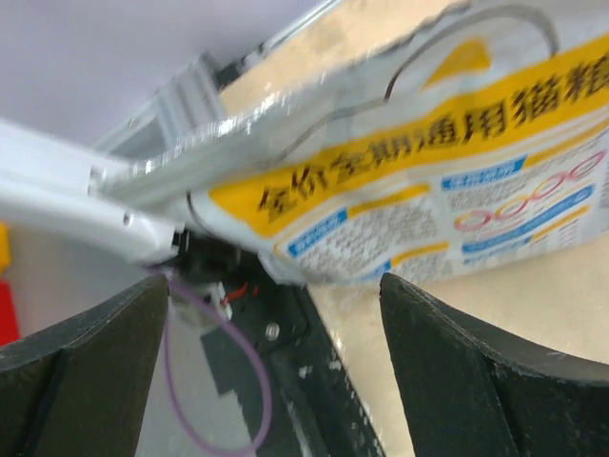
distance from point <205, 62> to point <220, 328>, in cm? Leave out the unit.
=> 35.4
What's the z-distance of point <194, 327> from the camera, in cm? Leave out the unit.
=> 43.6
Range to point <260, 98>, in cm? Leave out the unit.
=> 50.1
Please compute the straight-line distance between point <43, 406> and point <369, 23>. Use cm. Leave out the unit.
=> 49.5
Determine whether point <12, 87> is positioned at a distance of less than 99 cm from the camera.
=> Yes.
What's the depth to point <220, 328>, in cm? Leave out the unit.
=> 42.4
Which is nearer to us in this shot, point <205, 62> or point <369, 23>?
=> point <369, 23>
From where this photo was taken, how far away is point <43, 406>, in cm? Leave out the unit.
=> 6.8
